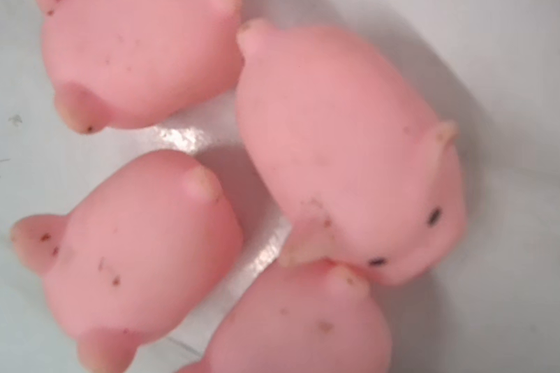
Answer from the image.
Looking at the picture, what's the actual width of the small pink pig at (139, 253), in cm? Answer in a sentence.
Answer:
The estimated width of the small pink pig at (139, 253) is 4.1 cm.
